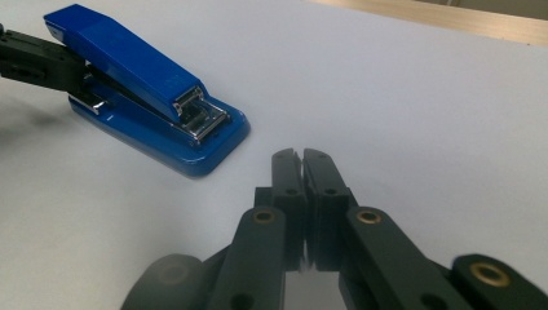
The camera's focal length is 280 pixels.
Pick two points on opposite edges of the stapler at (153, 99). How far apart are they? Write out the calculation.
Real span ≈ 14.0 cm
Edge pixels: (40, 38), (237, 144)
Span in pixels = √((237 − 40)² + (144 − 38)²) = 224 px
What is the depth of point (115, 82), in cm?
17.3
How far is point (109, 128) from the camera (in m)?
0.175
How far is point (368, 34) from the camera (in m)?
0.239
